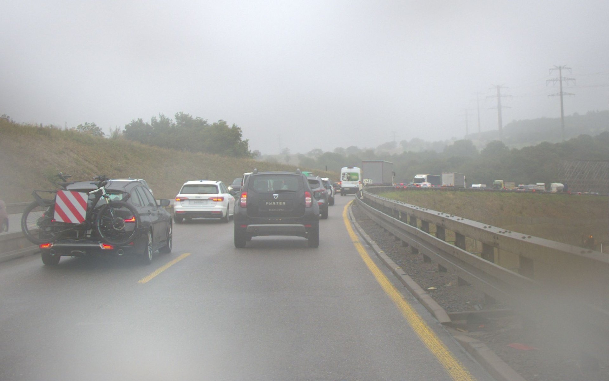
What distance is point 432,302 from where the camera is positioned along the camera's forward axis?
12519mm

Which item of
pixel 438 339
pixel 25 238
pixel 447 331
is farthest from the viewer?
pixel 25 238

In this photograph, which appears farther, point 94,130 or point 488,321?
point 94,130

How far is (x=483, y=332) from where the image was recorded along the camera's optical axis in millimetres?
10887

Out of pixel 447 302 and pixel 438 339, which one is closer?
pixel 438 339

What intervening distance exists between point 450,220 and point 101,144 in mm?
5539

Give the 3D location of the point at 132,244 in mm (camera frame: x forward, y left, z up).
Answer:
(17191, 2695, -910)

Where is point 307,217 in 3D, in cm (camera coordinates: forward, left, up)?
(2209, -10, -62)

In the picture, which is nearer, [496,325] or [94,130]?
[496,325]

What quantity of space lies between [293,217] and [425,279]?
23.5 ft

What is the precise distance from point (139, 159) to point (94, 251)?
5.51 ft

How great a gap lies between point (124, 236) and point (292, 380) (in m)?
9.03

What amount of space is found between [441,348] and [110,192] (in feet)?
27.3

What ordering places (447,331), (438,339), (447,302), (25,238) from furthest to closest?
1. (25,238)
2. (447,302)
3. (447,331)
4. (438,339)

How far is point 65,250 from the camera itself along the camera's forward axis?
16.6m

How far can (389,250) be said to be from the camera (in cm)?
2099

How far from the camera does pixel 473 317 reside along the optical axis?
448 inches

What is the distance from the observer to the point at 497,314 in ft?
37.4

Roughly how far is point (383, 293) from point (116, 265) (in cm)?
470

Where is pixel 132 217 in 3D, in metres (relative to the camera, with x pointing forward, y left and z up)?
(16.79, 2.63, -0.48)

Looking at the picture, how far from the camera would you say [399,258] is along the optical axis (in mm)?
19196

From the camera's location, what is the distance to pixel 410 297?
1354 centimetres

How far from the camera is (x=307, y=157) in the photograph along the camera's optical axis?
869 inches
